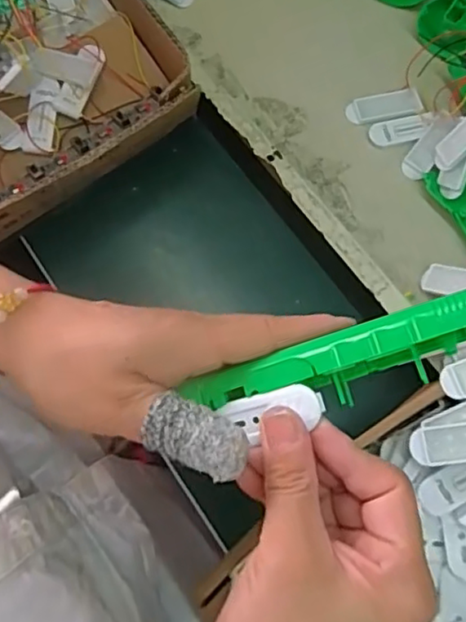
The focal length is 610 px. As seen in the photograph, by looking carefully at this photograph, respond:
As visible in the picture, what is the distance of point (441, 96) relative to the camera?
419 mm

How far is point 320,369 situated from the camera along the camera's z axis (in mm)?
264

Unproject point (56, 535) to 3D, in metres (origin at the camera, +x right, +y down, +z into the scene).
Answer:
(-0.081, 0.098, 0.320)

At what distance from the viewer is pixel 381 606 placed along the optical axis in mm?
239

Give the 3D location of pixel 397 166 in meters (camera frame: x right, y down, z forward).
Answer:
(0.121, -0.108, 0.423)

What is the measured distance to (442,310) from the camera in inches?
9.92

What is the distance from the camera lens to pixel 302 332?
27.9 cm

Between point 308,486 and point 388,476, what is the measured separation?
3.3cm

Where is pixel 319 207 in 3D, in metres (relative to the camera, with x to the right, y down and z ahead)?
(0.059, -0.073, 0.400)

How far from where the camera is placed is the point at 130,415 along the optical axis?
261mm

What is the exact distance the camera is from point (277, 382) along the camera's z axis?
26.9 centimetres

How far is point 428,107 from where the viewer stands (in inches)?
16.80

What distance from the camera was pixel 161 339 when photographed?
0.866ft
